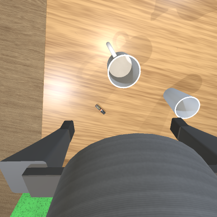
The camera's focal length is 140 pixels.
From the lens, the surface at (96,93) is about 462mm away.
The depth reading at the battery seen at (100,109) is 476mm.
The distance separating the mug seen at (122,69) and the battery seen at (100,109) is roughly 153mm.
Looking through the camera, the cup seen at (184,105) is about 420mm away.
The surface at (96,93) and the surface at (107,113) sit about 86mm from each other.
